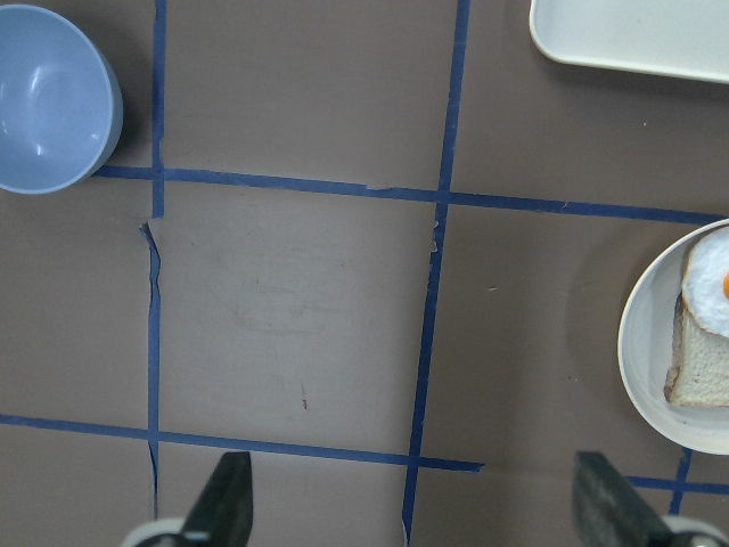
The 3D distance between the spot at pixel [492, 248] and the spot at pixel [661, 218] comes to 13.9 centimetres.
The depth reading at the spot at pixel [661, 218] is 43.3 centimetres.
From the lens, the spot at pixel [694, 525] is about 48.0 centimetres away.
